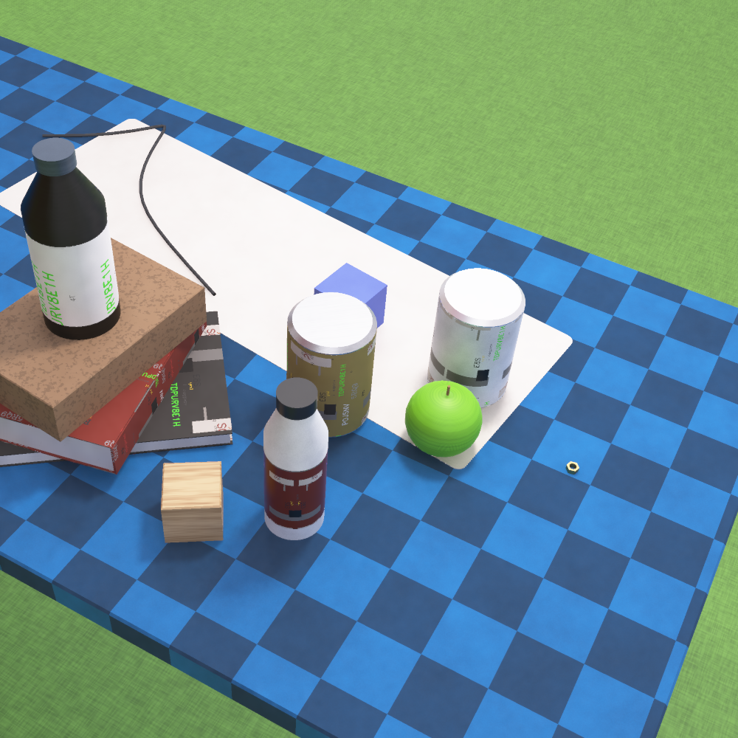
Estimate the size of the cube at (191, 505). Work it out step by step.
Real span ≈ 6.2 cm
Edges: (190, 462), (193, 541)
Span in pixels = sqrt((193 - 190)^2 + (541 - 462)^2) = 79 px
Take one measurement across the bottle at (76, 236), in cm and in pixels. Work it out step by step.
Real span ≈ 6.1 cm
Edges: (28, 247), (109, 230)
Span in pixels = sqrt((109 - 28)^2 + (247 - 230)^2) = 83 px
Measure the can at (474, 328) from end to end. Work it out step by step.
Real span ≈ 10.3 cm
Edges: (462, 384), (488, 269)
Span in pixels = sqrt((488 - 462)^2 + (384 - 269)^2) = 118 px
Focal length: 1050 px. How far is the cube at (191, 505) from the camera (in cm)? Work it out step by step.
Depth = focal length * real span / span in pixels = 1050 * 6.2 / 79 = 82.4 cm
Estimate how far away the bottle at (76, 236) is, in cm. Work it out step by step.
Depth = focal length * real span / span in pixels = 1050 * 6.1 / 83 = 77.2 cm
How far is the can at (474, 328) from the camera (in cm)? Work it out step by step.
Depth = focal length * real span / span in pixels = 1050 * 10.3 / 118 = 91.7 cm
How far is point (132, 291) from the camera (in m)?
0.903
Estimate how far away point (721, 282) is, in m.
2.284
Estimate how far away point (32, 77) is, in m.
1.296
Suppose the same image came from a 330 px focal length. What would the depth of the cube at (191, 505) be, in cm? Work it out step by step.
Depth = focal length * real span / span in pixels = 330 * 6.2 / 79 = 25.9 cm
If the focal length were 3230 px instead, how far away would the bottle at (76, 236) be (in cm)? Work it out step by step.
Depth = focal length * real span / span in pixels = 3230 * 6.1 / 83 = 237.4 cm
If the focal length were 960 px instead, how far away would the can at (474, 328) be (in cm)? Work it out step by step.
Depth = focal length * real span / span in pixels = 960 * 10.3 / 118 = 83.8 cm
